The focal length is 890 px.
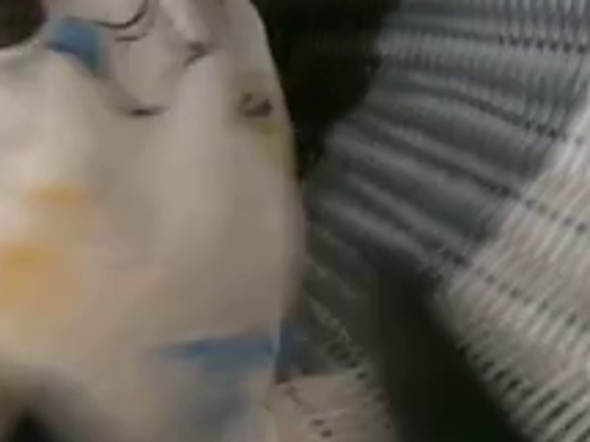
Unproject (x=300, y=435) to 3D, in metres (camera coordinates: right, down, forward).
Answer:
(0.002, 0.092, 0.379)

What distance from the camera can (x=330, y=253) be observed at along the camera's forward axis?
1.674 feet

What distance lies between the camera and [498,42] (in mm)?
500

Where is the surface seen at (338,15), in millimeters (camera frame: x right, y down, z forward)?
(26, -134, 601)

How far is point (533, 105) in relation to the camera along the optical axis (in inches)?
18.58

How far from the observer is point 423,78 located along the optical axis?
0.535 meters

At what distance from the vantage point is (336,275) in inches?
19.38

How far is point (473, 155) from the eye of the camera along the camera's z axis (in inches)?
19.19

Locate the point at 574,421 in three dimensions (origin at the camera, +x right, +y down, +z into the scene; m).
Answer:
(0.109, 0.079, 0.363)

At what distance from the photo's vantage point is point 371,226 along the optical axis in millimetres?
505

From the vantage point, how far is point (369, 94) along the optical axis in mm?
567

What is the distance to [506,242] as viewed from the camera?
44.3 cm
